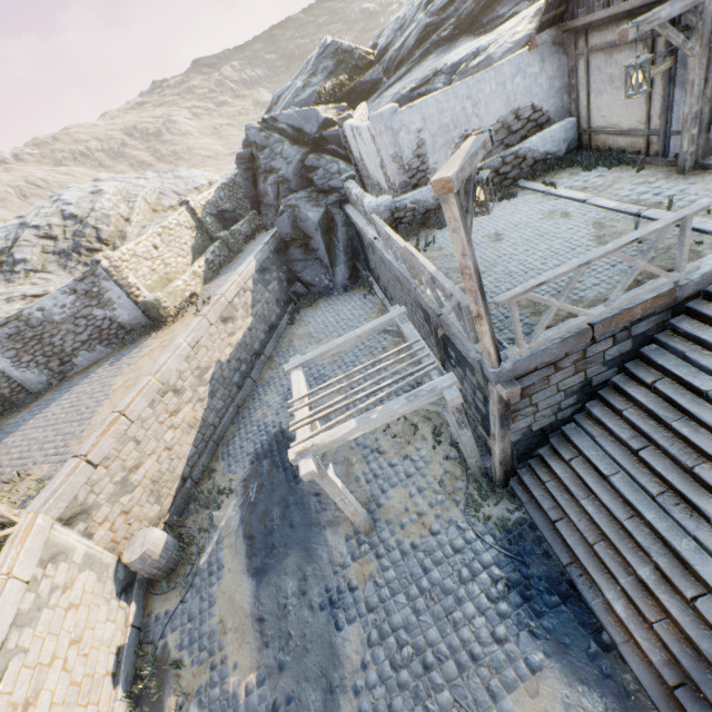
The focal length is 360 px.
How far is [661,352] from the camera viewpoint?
582 centimetres

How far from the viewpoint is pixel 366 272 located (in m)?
17.5

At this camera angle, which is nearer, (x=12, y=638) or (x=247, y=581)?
(x=12, y=638)

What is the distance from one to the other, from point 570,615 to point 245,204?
77.2ft

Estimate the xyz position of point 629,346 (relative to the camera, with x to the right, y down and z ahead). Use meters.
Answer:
(4.55, -0.16, 5.93)

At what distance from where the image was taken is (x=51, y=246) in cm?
1956

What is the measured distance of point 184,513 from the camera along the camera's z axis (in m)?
10.8

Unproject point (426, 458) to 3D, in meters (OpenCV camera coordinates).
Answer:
(1.74, 2.53, 8.75)

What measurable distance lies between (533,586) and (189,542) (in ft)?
28.4

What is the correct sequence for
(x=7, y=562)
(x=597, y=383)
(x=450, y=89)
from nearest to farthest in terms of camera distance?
1. (x=597, y=383)
2. (x=7, y=562)
3. (x=450, y=89)

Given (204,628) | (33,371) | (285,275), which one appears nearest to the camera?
(204,628)

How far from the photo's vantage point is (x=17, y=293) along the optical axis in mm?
16312

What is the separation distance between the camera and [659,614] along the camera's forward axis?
190 inches

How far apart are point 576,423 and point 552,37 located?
9.11m

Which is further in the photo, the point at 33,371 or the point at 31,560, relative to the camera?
the point at 33,371

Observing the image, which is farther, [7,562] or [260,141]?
[260,141]

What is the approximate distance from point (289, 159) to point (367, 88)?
826cm

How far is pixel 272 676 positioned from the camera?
666cm

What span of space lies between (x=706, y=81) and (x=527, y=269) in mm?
4394

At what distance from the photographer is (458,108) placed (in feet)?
32.1

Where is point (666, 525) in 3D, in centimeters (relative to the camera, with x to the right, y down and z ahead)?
(440, 240, 504)

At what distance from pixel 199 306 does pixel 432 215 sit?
9.72 metres

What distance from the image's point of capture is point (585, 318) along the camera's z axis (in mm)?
5297
